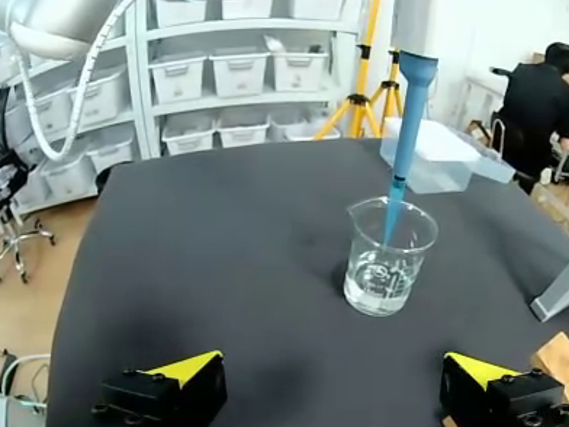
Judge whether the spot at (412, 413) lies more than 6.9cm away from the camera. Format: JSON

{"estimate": true}

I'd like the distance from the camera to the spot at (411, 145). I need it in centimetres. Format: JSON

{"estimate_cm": 16.8}

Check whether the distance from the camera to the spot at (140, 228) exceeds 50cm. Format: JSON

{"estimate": false}

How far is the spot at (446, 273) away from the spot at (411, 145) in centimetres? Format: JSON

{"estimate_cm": 17.4}

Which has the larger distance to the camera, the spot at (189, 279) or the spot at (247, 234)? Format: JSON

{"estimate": "spot at (247, 234)"}

